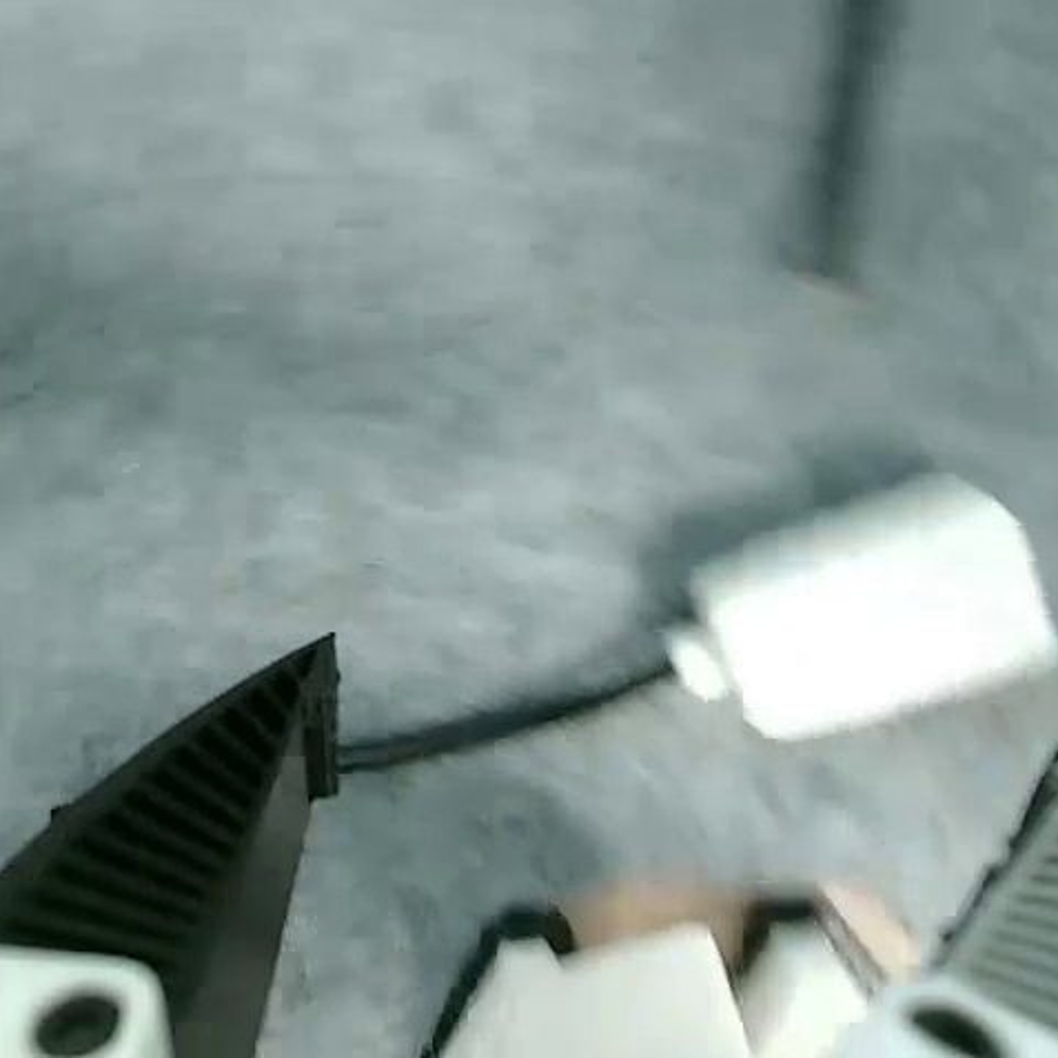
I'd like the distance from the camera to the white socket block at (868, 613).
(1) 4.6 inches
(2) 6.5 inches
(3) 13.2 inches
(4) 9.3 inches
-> 2
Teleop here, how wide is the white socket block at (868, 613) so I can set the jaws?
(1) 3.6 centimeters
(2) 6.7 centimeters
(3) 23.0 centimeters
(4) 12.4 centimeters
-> 1
